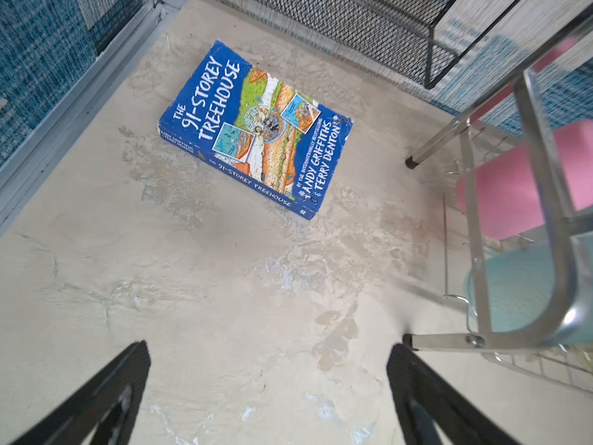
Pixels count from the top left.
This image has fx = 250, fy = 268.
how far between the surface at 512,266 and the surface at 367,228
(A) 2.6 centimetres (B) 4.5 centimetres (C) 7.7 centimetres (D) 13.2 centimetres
D
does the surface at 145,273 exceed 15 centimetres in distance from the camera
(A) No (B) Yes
B
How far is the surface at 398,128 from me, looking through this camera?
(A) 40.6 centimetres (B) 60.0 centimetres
A
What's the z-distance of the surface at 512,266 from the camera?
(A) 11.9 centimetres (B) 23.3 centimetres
B
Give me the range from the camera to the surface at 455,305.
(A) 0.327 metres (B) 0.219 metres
A
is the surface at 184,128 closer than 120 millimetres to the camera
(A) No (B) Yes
A
